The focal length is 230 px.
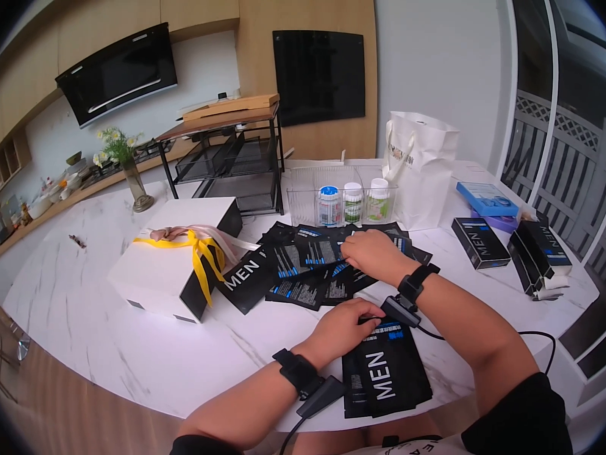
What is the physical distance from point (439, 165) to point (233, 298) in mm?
504

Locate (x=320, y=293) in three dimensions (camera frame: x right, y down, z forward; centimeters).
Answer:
(3.1, 11.7, 40.5)

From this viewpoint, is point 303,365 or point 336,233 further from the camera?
point 336,233

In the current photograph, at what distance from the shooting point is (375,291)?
406mm

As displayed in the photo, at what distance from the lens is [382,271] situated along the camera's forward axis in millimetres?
337

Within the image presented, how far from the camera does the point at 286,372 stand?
241mm

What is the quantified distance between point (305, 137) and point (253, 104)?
96.6cm

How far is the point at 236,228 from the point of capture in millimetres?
556

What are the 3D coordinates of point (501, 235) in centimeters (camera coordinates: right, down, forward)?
(50.9, 2.1, 43.8)

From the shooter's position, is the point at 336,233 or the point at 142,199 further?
the point at 142,199

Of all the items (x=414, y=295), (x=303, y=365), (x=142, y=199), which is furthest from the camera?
(x=142, y=199)

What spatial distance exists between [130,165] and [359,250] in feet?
2.662

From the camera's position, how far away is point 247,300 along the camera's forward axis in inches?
15.94

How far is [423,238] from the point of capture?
19.83 inches

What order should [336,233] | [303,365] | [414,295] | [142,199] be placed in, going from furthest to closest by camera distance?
1. [142,199]
2. [336,233]
3. [414,295]
4. [303,365]

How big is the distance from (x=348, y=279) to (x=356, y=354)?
15.6 cm

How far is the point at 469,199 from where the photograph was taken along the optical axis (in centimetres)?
57.6

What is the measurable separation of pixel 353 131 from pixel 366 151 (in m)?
0.205

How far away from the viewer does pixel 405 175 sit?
1.607ft

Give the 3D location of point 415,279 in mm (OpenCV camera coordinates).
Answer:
(161, 74, 300)

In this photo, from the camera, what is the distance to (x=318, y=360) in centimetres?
26.1

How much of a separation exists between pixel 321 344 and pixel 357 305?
0.267ft
